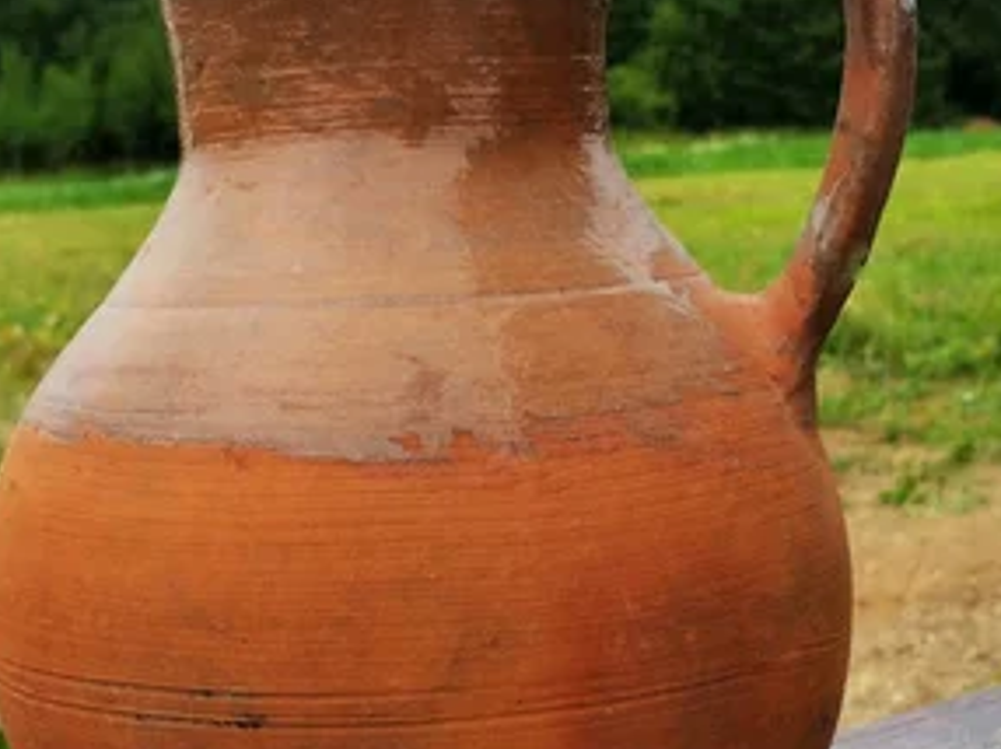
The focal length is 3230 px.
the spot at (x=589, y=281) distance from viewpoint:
23.8 inches
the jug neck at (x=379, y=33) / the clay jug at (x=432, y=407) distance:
3.0 inches
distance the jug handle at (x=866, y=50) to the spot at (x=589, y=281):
3.0 inches
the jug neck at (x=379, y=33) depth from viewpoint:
24.0 inches
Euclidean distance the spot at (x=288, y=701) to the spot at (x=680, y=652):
2.8 inches
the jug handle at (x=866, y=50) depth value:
24.9 inches
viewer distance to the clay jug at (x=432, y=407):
22.8 inches
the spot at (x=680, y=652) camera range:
22.9 inches
